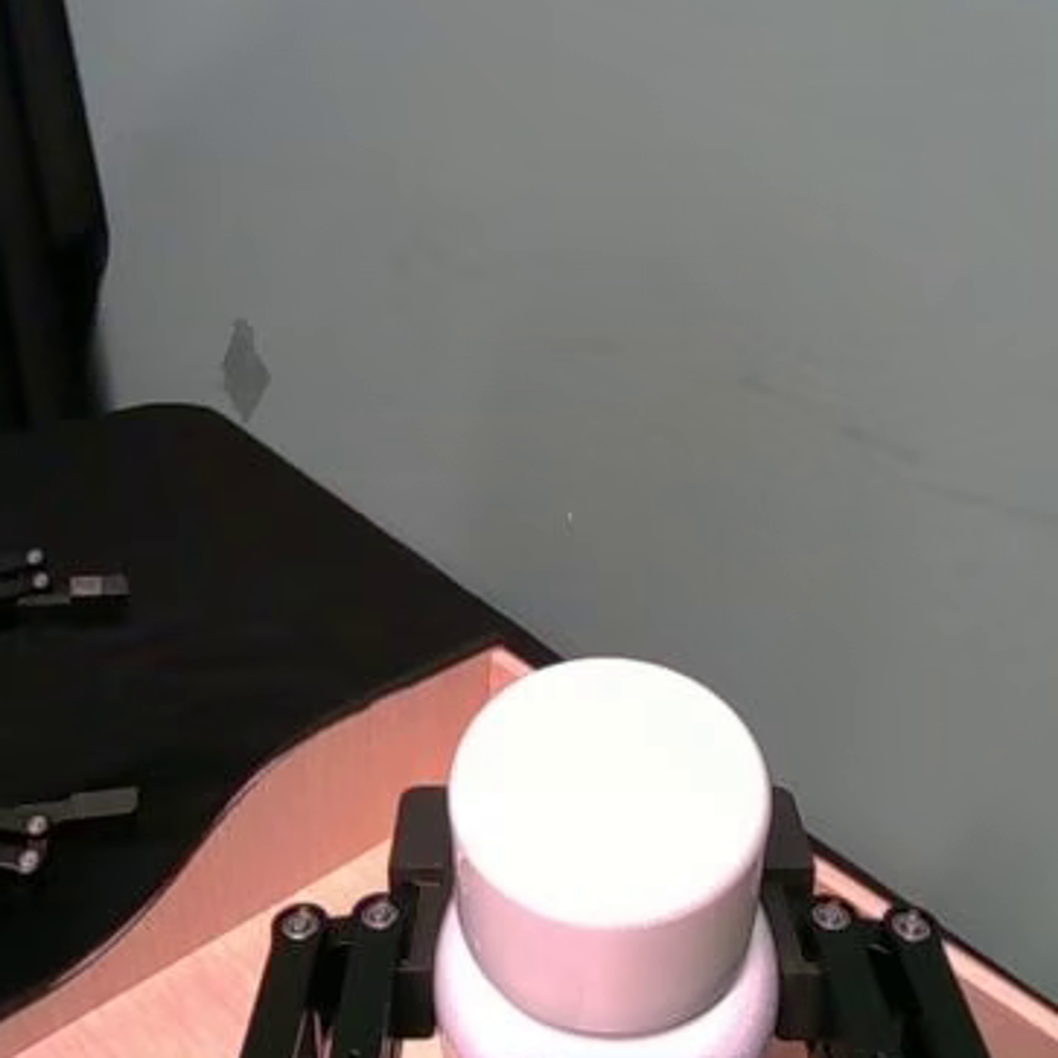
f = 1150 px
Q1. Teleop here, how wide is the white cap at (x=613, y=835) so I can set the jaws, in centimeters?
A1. ~3.2 centimeters

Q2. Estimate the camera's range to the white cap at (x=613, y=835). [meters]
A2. ~0.119 meters

